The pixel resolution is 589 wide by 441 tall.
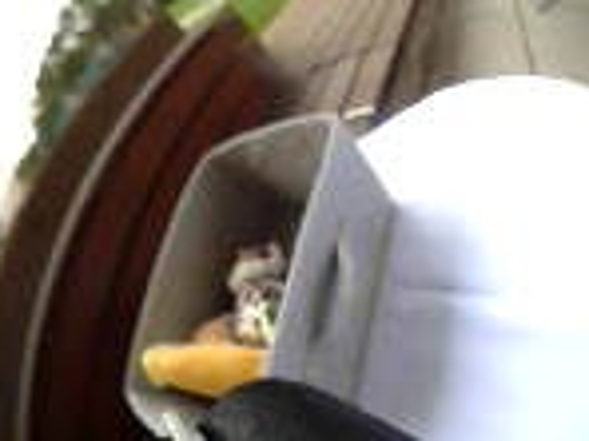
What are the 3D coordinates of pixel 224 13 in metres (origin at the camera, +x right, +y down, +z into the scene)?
(-0.370, -1.061, 1.421)

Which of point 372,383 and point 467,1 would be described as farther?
point 467,1

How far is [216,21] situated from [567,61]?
1741 mm

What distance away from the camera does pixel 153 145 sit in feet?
3.834

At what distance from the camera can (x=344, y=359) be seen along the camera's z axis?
0.284 metres

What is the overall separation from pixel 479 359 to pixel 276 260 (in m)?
0.265

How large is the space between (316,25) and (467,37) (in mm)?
1025

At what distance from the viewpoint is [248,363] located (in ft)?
0.982

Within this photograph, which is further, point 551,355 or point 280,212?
point 280,212

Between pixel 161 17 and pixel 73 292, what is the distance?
4.630ft

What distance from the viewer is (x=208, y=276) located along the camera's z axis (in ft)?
1.414

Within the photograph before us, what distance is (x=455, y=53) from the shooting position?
1564 millimetres

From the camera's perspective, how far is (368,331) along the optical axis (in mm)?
318

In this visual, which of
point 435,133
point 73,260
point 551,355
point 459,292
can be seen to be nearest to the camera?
point 551,355

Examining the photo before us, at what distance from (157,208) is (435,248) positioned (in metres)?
1.058

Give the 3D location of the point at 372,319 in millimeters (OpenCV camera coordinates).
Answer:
(86, 111, 326)

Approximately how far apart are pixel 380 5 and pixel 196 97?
4.246 ft

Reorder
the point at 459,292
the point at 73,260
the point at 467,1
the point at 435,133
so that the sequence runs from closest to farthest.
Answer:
1. the point at 459,292
2. the point at 435,133
3. the point at 73,260
4. the point at 467,1

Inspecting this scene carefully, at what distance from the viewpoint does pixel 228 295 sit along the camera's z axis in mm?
446

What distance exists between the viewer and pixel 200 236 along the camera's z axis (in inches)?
17.01

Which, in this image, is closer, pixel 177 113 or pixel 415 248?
pixel 415 248

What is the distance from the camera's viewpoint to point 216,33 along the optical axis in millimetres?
1391

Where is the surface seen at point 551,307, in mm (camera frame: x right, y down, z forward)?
(247, 78, 228)
